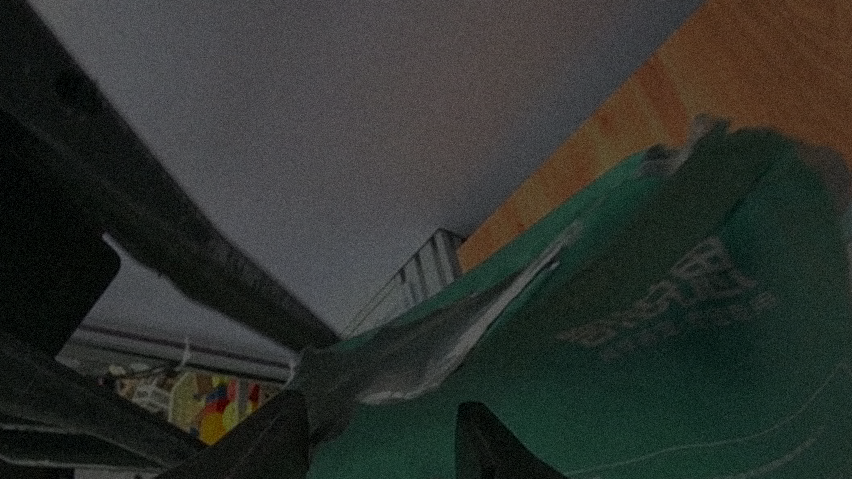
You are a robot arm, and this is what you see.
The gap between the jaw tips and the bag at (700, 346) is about 6.6 centimetres.
